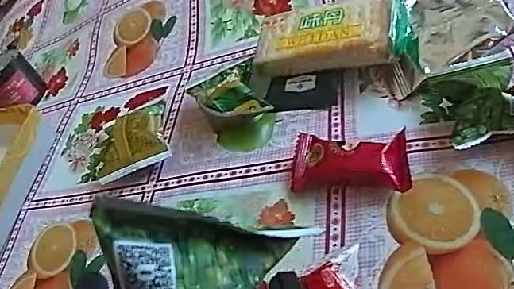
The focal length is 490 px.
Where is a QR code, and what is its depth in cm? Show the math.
Pixel: (146, 268)
Opposite edges: (117, 272), (175, 272)
Size in the image = 175 − 117 = 58 px
Actual size ≈ 1.3 cm
Depth = focal length × actual size ÷ size in the image = 490 × 1.3 ÷ 58 = 11.0 cm
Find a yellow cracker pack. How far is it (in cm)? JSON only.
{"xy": [326, 35], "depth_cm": 28.5}
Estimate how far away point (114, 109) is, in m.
0.41
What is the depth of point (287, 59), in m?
0.30
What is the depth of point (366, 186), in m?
0.24
